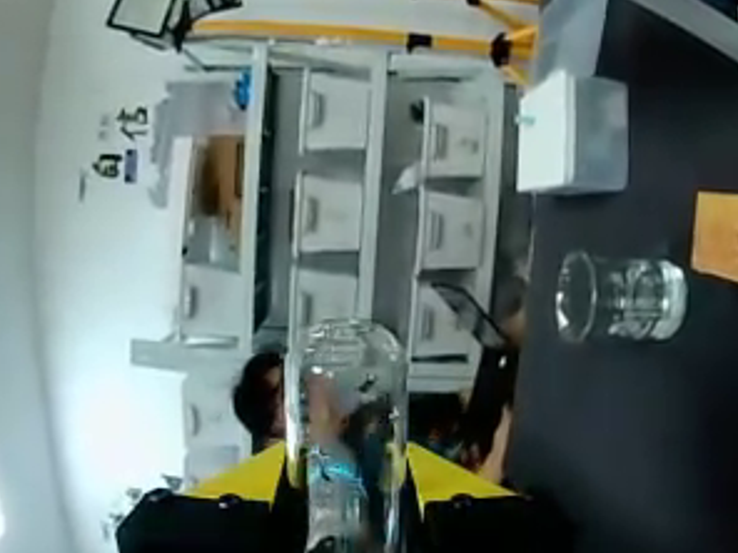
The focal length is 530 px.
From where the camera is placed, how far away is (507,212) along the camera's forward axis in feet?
6.70

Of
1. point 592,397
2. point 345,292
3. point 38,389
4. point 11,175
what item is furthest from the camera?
point 38,389

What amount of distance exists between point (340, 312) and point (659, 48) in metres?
1.57

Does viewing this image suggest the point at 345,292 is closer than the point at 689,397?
No

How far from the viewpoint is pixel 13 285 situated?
7.071 feet

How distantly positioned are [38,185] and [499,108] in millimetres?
2196

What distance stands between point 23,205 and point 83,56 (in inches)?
31.67

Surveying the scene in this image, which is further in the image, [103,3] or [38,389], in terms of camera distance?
[38,389]

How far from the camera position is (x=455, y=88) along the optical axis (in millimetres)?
2122

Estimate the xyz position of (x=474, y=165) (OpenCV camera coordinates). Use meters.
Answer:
(0.375, -0.389, 1.805)

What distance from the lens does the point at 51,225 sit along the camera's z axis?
2289mm

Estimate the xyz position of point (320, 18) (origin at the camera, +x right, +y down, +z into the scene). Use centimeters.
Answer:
(-20.9, -114.1, 212.9)

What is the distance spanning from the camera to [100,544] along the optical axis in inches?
101.56

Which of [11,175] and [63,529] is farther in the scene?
[63,529]

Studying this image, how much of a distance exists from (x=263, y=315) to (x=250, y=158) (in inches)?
28.77

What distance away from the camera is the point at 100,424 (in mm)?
2451

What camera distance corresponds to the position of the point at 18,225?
2.17m

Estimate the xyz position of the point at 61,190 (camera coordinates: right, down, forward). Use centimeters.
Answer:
(-152.1, -41.7, 226.5)

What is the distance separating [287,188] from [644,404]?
1979 mm

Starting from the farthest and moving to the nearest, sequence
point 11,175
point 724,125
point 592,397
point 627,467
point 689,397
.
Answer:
point 11,175
point 592,397
point 627,467
point 689,397
point 724,125

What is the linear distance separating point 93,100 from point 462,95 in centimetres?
172.9

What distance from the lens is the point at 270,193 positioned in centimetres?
220.1

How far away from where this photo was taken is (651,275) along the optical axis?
331 millimetres
